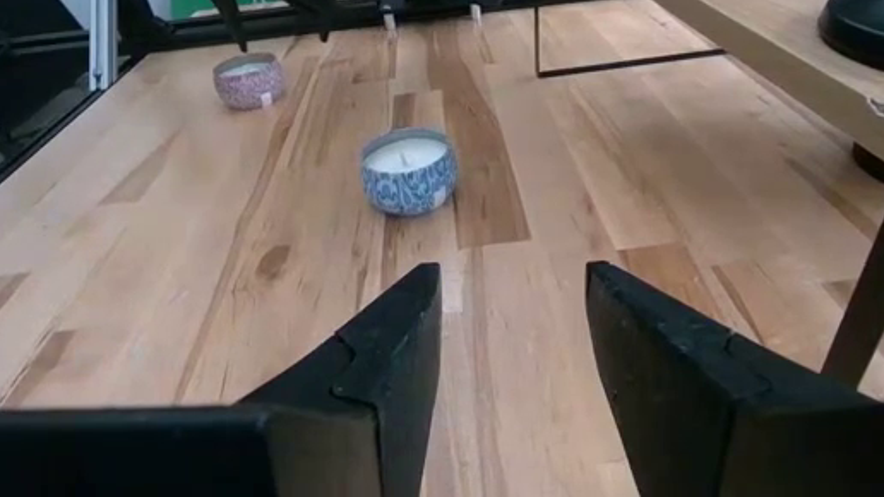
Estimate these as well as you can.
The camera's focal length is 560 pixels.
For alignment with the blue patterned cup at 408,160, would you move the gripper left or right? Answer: It's left for the blue patterned cup at 408,160.
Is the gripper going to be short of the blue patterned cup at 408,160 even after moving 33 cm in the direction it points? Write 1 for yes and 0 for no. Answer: 0
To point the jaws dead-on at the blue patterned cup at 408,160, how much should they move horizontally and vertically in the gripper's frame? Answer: Move 5.1 cm to the left and 5.3 cm down.
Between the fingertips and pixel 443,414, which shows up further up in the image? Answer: In the image, the fingertips appear further up.
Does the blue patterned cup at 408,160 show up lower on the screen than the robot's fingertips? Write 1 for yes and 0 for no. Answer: 0.
